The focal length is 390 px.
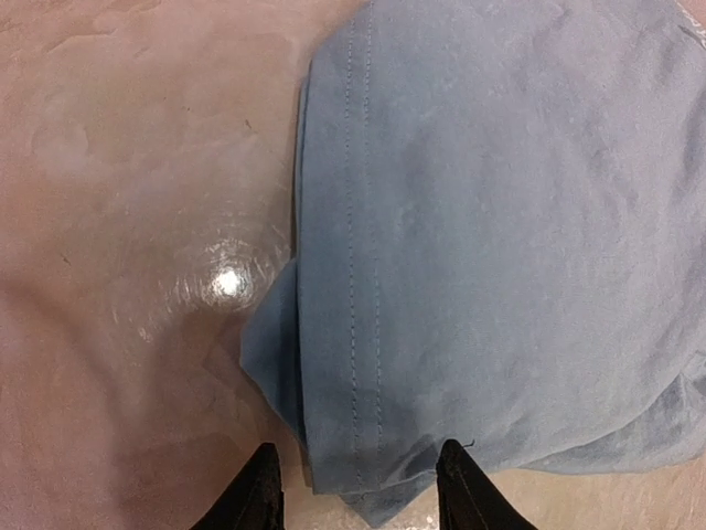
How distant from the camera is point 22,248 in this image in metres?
0.089

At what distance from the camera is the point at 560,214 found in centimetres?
14.4

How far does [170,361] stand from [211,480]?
38 mm

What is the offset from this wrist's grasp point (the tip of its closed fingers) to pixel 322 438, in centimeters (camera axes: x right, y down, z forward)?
(-1.1, 0.2, 1.7)

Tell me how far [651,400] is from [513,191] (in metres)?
0.126

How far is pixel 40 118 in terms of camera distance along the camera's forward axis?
0.312 ft

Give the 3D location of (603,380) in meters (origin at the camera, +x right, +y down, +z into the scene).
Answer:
(0.108, 0.050, 0.140)

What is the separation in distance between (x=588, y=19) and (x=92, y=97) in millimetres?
239

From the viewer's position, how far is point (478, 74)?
0.481ft

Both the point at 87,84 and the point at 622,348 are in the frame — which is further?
the point at 622,348

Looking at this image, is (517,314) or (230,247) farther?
(517,314)

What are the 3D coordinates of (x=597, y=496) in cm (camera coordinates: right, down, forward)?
(12.2, 11.5, 14.4)

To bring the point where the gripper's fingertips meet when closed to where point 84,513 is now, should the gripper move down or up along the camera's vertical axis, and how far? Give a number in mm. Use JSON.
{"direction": "down", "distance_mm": 25}

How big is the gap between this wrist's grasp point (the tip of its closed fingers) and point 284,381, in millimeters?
32

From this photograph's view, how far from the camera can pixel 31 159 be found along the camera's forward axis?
0.093m

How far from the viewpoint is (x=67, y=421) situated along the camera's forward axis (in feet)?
0.284

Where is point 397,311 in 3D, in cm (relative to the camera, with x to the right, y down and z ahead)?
(1.4, 1.5, 12.5)

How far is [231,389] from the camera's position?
10.5cm

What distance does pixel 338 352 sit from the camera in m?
0.117

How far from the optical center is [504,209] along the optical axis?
0.140 m

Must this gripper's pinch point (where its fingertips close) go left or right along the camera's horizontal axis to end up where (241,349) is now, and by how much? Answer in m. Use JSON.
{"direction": "left", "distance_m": 0.034}

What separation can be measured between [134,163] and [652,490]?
0.309 meters

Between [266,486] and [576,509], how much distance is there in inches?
6.09

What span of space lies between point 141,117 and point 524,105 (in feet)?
0.494
